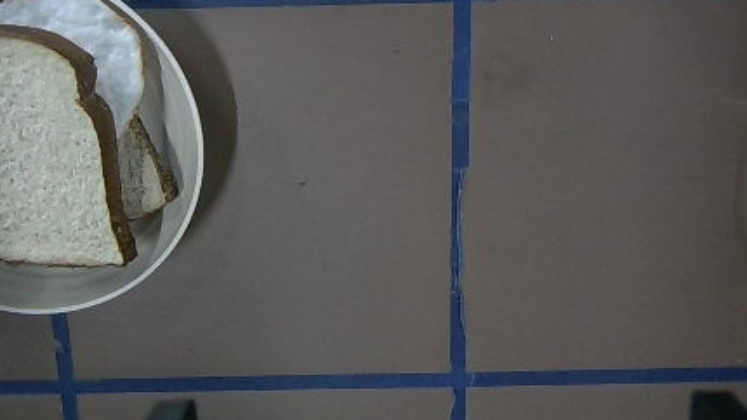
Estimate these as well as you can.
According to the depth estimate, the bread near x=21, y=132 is 43.3 cm from the camera.
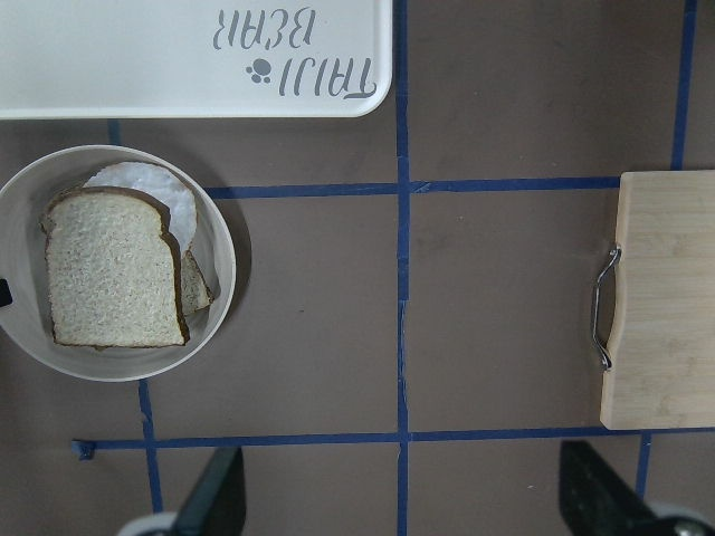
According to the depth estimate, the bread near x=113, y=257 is 41.8 cm from the camera.
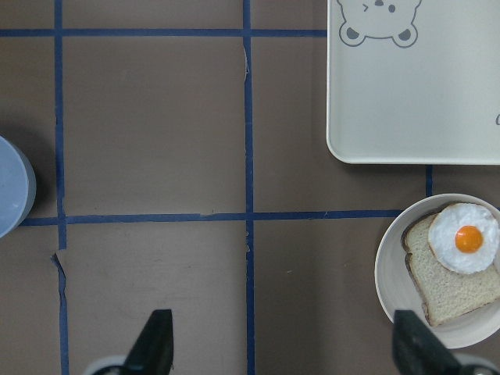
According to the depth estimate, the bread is 46.7 cm from the camera.
